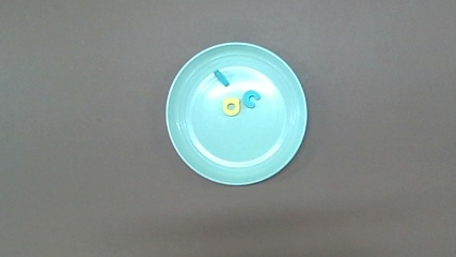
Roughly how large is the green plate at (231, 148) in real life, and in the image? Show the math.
True span ≈ 19.6 cm
Edge pixels: (236, 43), (236, 184)
Apparent span = 184 - 43 = 141 px
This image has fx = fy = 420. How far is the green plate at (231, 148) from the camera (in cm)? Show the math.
Depth = focal length × true span / apparent span = 420 × 19.6 / 141 = 58.4 cm
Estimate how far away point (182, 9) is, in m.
0.59
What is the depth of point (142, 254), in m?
0.63
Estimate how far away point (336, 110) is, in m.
0.60
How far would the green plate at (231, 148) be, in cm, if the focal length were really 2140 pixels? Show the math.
Depth = focal length × true span / apparent span = 2140 × 19.6 / 141 = 297.5 cm
